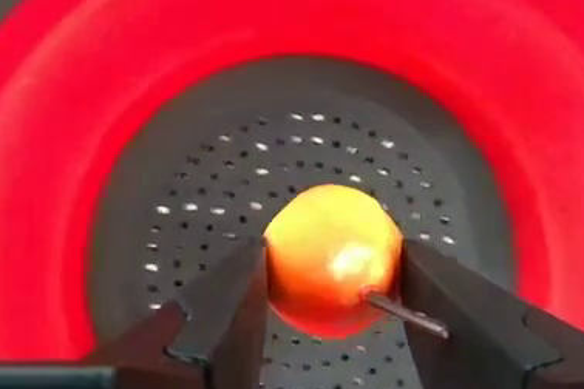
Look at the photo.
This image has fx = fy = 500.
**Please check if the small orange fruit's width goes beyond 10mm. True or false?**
true

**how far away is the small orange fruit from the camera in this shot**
95mm

